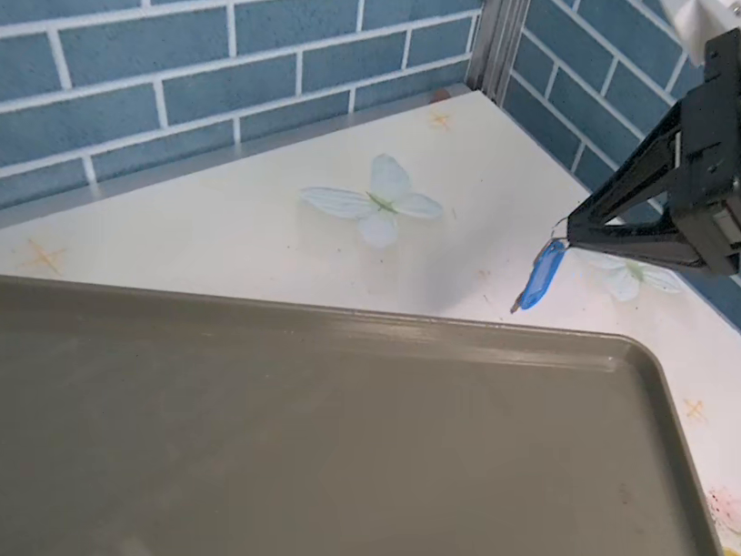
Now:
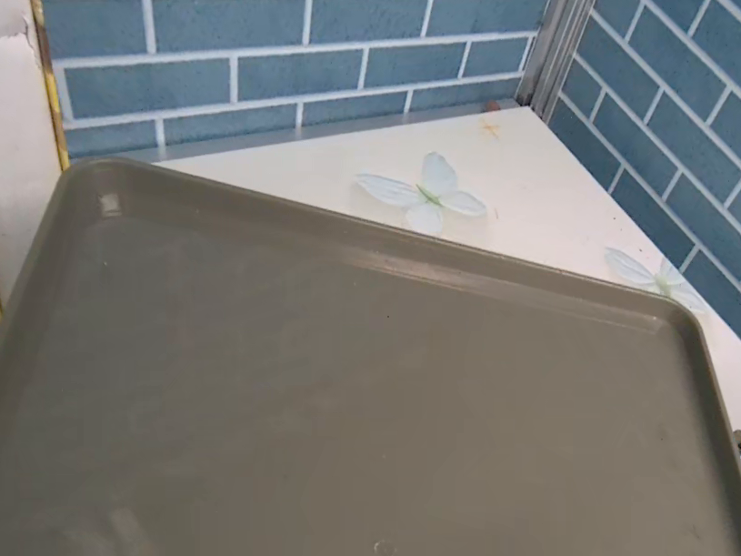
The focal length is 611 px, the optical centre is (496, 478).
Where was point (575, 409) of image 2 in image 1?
[524, 484]
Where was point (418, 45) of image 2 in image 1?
[355, 41]
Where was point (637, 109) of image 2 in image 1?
[593, 82]
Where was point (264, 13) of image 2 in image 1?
[183, 30]
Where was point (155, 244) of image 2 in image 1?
[29, 367]
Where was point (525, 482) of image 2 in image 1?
out of view
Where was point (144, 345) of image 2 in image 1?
[20, 496]
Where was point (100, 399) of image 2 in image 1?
out of view
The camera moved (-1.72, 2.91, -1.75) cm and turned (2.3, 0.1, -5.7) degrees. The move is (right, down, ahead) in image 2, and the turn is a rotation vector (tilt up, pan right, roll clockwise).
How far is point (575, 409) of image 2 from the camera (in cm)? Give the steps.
In image 1: (524, 484)
Lens distortion: small
With the camera's turn undone = (524, 484) rotated by (-2.3, -0.1, 5.7) degrees = (521, 511)
Shift in y = 511 - 409 = 102 px
Pixels from centre = 511 - 478 = 33 px
Depth = (focal length · move down - pixels from centre · move ahead) / shift = (611 · 2.91 - 33 · (-1.75)) / 102 = (1778.01 - (-57.75)) / 102 = 1835.76 / 102 = 18.0 cm
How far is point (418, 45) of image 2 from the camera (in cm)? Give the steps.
In image 1: (355, 41)
Lens distortion: small, but non-square pixels can throw off triangulation
Estimated depth ≈ 57.5 cm
